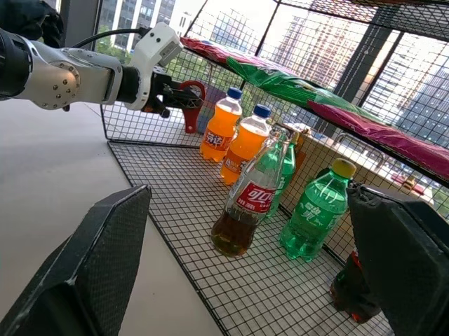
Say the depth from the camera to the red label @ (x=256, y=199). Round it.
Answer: about 34 cm
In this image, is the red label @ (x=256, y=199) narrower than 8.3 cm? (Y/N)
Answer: Y
